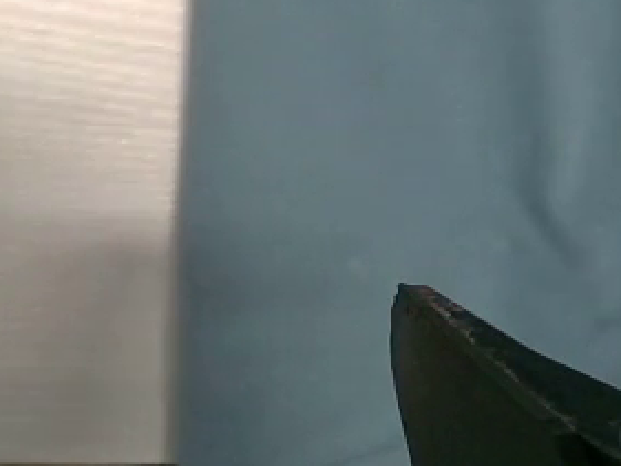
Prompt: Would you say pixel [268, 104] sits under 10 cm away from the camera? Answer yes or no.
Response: no

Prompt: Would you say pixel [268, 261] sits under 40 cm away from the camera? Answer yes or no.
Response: yes

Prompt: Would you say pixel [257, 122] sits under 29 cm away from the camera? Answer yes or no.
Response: yes

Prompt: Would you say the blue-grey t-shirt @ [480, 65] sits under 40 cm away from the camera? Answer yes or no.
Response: yes

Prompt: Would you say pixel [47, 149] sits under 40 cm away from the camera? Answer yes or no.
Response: yes

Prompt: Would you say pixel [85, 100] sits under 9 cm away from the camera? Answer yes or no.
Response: no

